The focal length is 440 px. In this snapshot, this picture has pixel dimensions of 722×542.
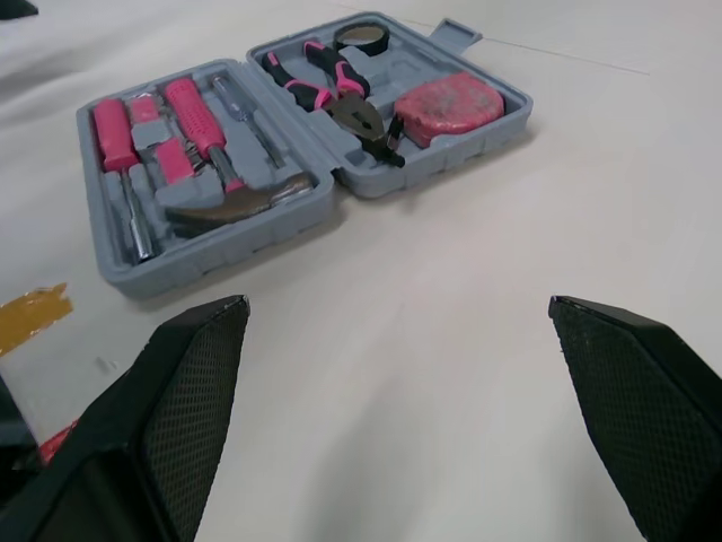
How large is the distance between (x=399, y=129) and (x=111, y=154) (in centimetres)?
17.6

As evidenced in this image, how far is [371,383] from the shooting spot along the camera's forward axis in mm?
167

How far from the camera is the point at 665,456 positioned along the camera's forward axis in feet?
0.211

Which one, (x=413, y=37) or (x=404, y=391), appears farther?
(x=413, y=37)

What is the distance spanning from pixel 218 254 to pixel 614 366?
0.178 metres

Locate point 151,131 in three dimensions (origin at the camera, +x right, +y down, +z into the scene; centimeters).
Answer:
(-13.4, -8.9, 28.3)

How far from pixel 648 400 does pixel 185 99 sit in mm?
311

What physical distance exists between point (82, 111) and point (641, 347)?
365mm

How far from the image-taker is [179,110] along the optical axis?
11.46 inches

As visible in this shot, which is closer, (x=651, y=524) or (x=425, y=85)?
(x=651, y=524)

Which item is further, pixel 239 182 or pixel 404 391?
pixel 239 182

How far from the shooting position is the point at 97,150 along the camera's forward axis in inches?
11.02

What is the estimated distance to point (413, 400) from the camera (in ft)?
0.523

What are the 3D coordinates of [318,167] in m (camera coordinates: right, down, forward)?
(-0.022, -0.054, 0.234)

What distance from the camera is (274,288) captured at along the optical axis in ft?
0.665

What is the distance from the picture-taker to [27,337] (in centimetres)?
21.2

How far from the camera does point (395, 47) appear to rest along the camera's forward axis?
33.1 cm
